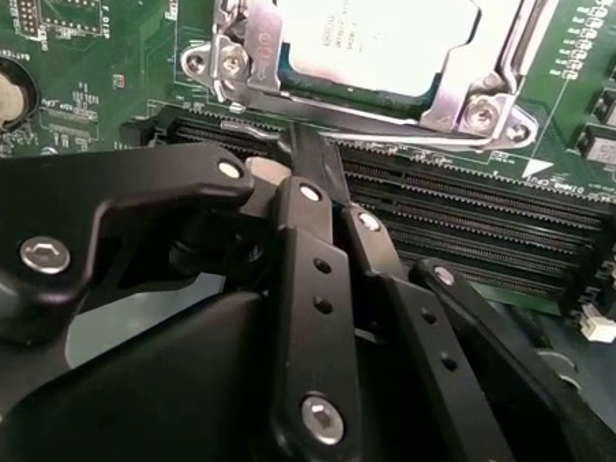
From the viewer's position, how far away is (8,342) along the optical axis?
68 millimetres

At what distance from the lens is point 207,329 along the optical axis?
0.256ft

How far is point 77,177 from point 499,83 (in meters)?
0.109

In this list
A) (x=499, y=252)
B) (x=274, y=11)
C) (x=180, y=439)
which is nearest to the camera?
(x=180, y=439)

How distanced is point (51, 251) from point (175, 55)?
101 mm

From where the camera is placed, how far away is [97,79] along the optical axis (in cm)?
16.3

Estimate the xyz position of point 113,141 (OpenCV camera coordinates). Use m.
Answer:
(-0.066, -0.030, 0.177)

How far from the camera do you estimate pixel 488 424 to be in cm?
7.8

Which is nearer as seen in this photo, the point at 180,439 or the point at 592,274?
the point at 180,439

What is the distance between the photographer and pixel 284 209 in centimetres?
10.7

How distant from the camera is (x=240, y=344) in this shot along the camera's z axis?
0.078 m

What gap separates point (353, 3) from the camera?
131mm

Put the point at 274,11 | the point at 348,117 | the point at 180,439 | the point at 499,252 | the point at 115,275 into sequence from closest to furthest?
the point at 180,439
the point at 115,275
the point at 274,11
the point at 348,117
the point at 499,252

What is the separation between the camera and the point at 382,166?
16.5cm

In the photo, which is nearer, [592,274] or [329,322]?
[329,322]

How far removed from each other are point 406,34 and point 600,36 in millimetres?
47

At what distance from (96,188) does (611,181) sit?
14.1 cm

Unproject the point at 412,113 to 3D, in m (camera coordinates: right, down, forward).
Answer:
(0.029, -0.032, 0.150)

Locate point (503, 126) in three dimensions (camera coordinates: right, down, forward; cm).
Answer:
(5.4, -2.9, 15.3)

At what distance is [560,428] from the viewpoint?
0.303 feet

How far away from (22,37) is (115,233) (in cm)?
10.9

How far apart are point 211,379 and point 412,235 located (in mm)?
118

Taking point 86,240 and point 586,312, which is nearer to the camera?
point 86,240
